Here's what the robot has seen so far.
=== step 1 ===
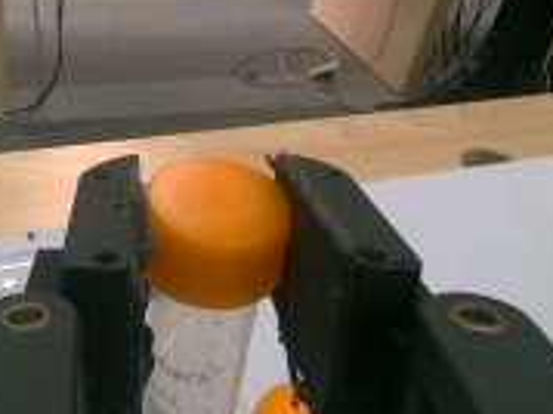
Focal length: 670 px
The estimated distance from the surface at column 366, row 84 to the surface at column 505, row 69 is 0.52 m.
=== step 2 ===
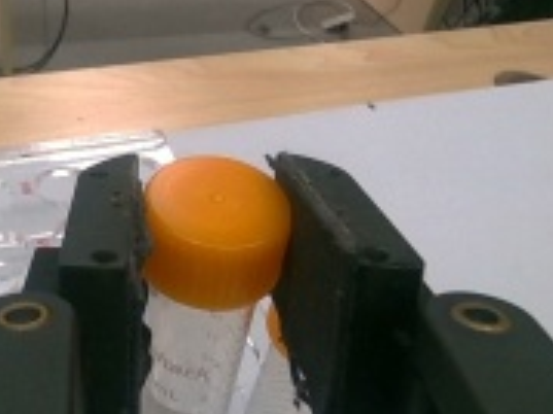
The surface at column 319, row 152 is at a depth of 0.36 m.
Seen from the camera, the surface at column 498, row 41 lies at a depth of 0.54 m.
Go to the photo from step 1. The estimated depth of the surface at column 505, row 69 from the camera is 1.57 m.
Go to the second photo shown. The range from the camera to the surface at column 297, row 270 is 0.10 m.
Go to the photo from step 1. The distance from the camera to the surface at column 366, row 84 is 2.03 m.
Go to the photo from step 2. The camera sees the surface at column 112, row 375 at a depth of 0.08 m.
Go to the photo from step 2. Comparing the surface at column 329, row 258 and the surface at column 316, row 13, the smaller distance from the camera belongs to the surface at column 329, row 258.
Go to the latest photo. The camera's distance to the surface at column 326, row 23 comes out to 1.99 m.
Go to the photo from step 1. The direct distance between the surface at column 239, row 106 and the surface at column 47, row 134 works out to 0.52 m.
